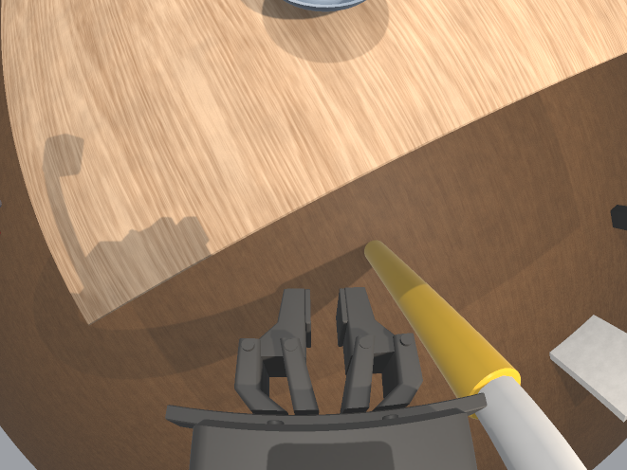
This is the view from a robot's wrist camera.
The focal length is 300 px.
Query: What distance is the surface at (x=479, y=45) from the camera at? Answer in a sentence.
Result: I'd estimate 26cm.
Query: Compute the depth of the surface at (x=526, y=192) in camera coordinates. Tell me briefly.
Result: About 114cm from the camera.
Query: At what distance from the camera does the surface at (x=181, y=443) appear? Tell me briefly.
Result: Approximately 140cm.
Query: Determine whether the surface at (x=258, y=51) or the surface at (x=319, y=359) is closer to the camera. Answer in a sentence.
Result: It looks like the surface at (x=258, y=51) is nearer.
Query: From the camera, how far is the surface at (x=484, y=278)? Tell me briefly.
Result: Looks like 121cm.
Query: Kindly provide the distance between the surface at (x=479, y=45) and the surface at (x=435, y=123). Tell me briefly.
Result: Somewhere around 12cm.
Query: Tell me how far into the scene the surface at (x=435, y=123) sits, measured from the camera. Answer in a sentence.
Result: It's 28cm away.
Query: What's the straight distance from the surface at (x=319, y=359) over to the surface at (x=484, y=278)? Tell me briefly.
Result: Straight line: 83cm.
